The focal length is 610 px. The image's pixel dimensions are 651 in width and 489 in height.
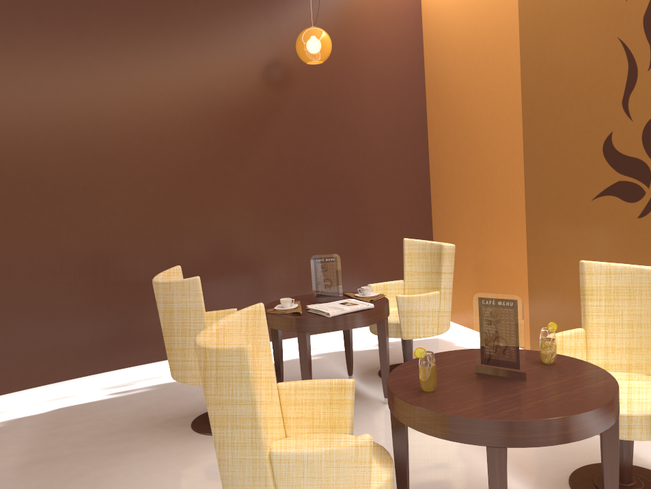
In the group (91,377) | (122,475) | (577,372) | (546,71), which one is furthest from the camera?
(91,377)

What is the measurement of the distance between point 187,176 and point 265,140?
2.55ft

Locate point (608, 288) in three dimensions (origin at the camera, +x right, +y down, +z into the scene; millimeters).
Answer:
(1424, 224, 3054)

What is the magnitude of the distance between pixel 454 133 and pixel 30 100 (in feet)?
11.6

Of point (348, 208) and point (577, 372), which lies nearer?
point (577, 372)

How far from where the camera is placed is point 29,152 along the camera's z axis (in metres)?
4.57

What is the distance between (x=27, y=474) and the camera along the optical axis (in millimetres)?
3363

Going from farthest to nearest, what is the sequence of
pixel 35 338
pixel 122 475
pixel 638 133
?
pixel 35 338 → pixel 638 133 → pixel 122 475

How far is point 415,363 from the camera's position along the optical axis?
267 centimetres

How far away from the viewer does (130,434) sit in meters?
3.85

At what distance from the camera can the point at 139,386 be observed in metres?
4.84

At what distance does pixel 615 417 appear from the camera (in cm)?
213

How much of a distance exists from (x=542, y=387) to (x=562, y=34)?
2.75 meters

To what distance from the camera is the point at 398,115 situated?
5.88 m

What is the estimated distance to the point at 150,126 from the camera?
5025 mm

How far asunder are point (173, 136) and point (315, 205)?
1.42 metres

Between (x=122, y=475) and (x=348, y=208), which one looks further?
(x=348, y=208)

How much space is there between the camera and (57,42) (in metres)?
4.64

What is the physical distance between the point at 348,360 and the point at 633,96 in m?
2.60

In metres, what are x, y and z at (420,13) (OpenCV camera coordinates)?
(0.92, -2.23, 5.87)

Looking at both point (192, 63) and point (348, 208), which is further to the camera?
point (348, 208)

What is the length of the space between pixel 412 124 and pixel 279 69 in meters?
1.42

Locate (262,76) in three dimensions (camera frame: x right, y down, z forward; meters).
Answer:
(-0.56, -1.50, 5.40)
